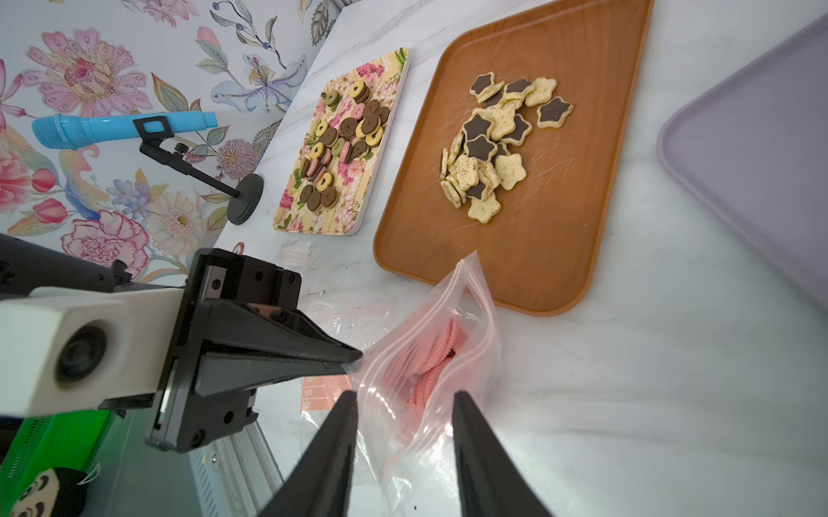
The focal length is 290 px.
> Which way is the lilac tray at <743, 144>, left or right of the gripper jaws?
It's right for the lilac tray at <743, 144>.
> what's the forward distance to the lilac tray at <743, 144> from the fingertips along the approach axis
That'd be 13.9cm.
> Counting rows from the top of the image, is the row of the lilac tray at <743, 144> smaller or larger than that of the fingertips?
The row number is smaller for the lilac tray at <743, 144>.
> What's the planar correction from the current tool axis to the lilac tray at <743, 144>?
It's 22.3cm right and 5.9cm up.
